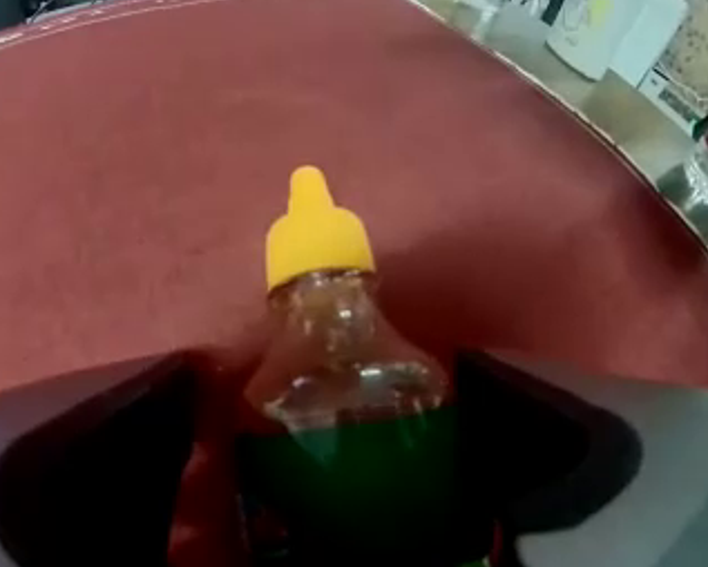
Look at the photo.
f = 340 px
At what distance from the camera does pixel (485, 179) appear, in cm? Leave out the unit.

17.8

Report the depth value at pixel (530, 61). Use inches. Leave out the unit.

11.5

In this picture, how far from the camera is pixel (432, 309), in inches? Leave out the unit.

5.5

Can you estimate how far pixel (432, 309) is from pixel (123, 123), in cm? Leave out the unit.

18.8

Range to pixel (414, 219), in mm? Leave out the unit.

158

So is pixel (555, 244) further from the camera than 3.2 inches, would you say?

yes

